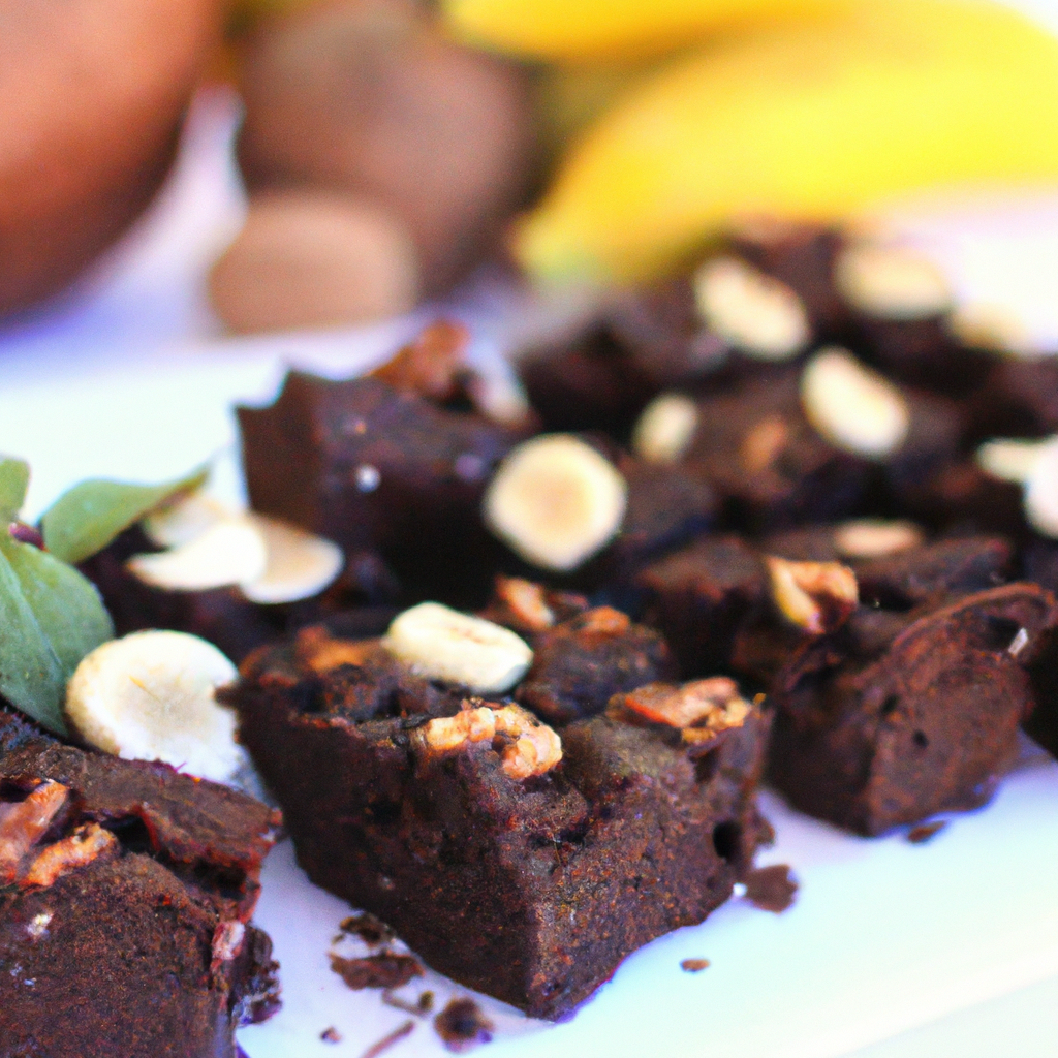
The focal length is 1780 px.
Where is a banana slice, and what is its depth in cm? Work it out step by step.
Location: (157, 704)
Edges: (76, 670), (244, 752)
Size in pixels = √((244 − 76)² + (752 − 670)²) = 187 px
Real size ≈ 2.7 cm
Distance = focal length × real size / size in pixels = 1780 × 2.7 / 187 = 25.7 cm
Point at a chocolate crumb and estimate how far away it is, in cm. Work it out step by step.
Location: (377, 970)
Edges: (334, 970), (422, 969)
Size in pixels = √((422 − 334)² + (970 − 969)²) = 88 px
Real size ≈ 1.3 cm
Distance = focal length × real size / size in pixels = 1780 × 1.3 / 88 = 26.3 cm
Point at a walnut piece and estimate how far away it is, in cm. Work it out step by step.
Location: (498, 730)
Edges: (415, 728), (561, 747)
Size in pixels = √((561 − 415)² + (747 − 728)²) = 147 px
Real size ≈ 2.0 cm
Distance = focal length × real size / size in pixels = 1780 × 2.0 / 147 = 24.2 cm
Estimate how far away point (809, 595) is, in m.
0.284
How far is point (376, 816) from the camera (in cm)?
25.5
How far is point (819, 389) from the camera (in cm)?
35.4
